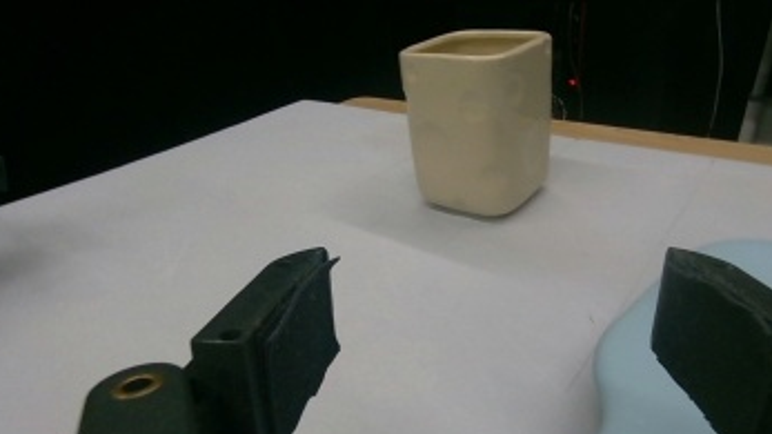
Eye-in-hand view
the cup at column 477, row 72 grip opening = 0.095 meters
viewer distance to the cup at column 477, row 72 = 0.274 meters
